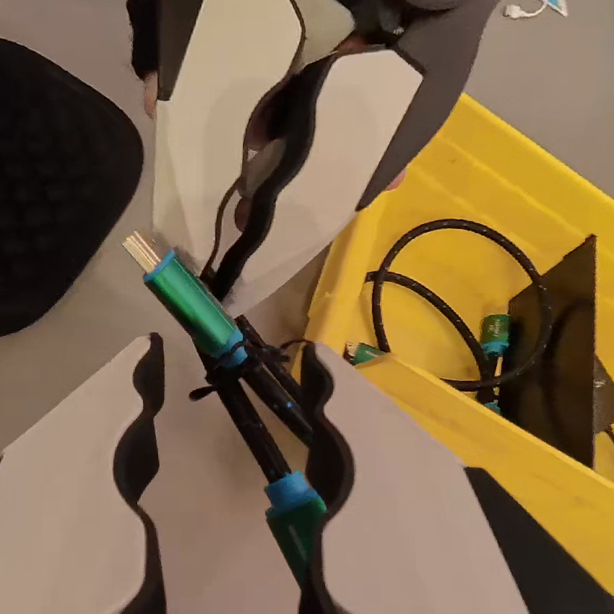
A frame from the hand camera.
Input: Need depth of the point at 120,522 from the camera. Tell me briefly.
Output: Maybe 0.075 m.
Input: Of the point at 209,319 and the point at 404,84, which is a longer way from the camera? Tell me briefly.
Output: The point at 404,84 sits farther back.
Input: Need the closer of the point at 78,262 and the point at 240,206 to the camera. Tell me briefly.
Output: The point at 240,206 is in front.
